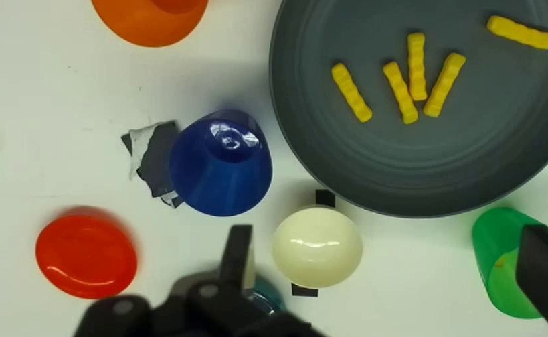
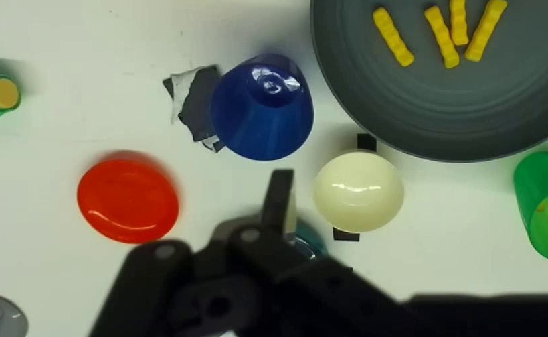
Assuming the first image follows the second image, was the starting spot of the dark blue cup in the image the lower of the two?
no

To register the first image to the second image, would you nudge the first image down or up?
up

